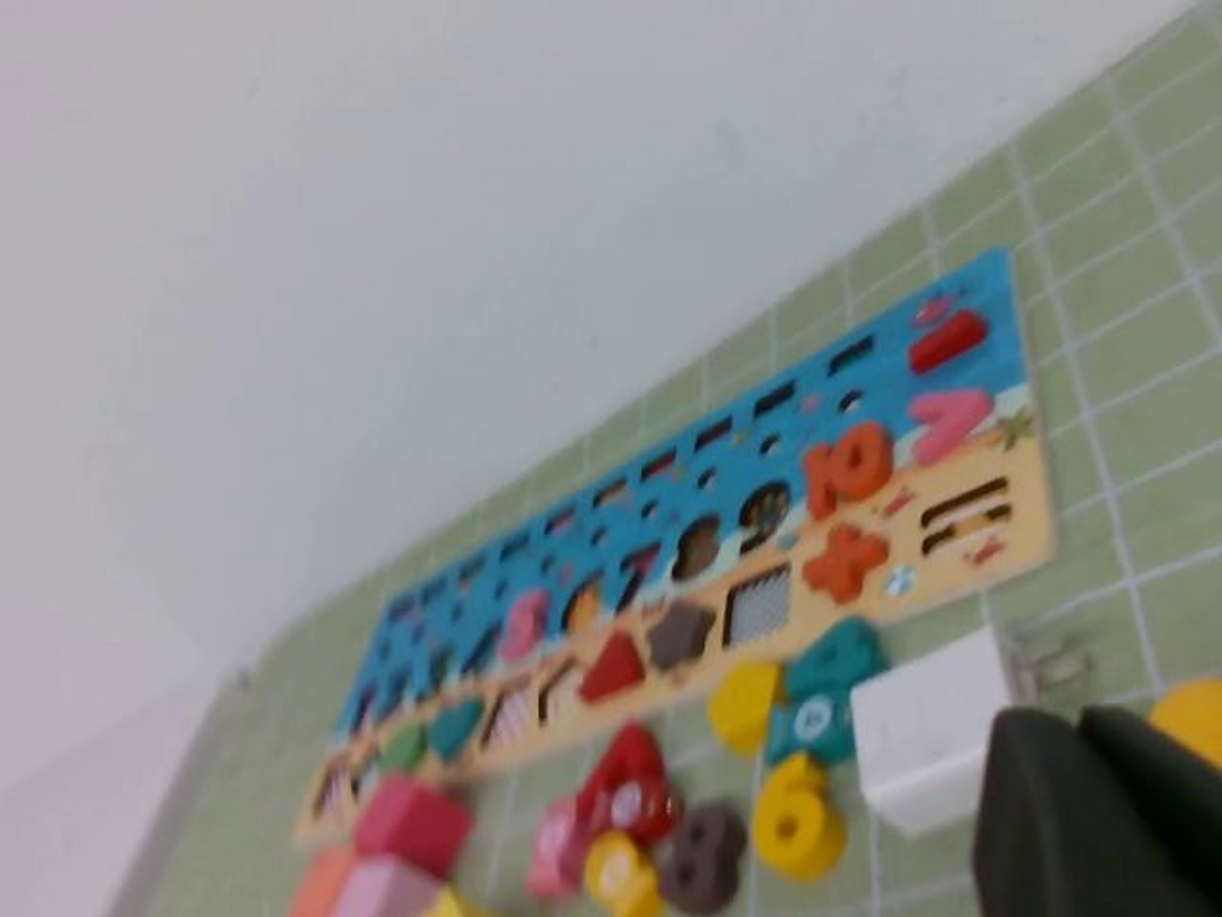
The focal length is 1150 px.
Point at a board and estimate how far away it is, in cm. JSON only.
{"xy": [871, 486], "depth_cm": 46.4}
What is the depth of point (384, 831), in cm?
53.1
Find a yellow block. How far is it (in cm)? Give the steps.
Position in the image: (739, 705)
Edges: (728, 744), (758, 661)
Apparent span = sqrt((758 - 728)^2 + (744 - 661)^2) = 88 px
Actual span ≈ 3.3 cm
Distance = focal length * actual span / apparent span = 1150 * 3.3 / 88 = 43.1 cm
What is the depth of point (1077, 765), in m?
0.10
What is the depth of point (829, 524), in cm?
47.4
